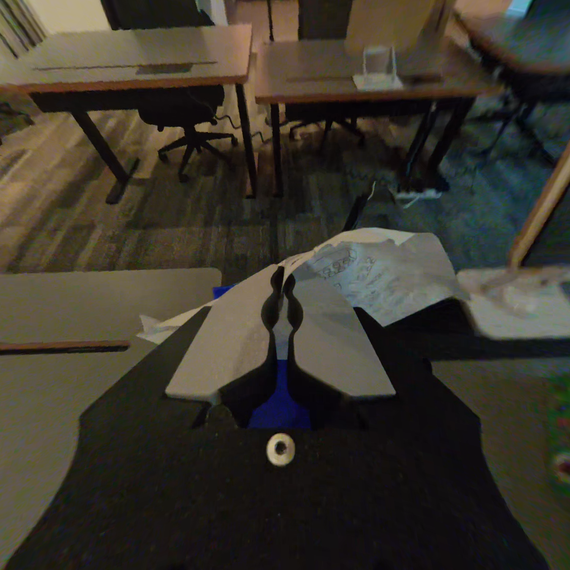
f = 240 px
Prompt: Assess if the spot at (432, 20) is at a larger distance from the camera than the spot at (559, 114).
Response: No

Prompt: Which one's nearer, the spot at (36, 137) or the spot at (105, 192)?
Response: Going with the spot at (105, 192).

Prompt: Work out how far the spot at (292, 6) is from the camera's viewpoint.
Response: The spot at (292, 6) sits about 431 centimetres away.

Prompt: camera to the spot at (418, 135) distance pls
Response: Approximately 164 centimetres.

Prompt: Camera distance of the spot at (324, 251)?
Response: Somewhere near 11 centimetres.

